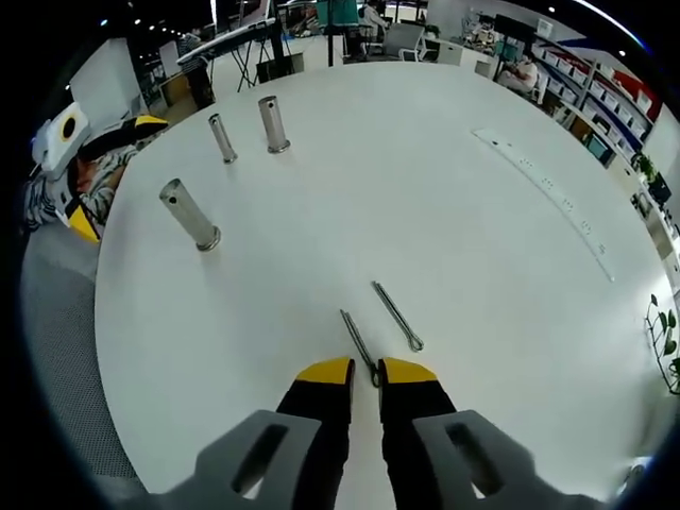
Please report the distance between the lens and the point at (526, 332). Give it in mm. 130
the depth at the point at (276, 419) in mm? 56
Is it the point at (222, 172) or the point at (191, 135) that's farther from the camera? point at (191, 135)
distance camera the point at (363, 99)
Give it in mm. 302
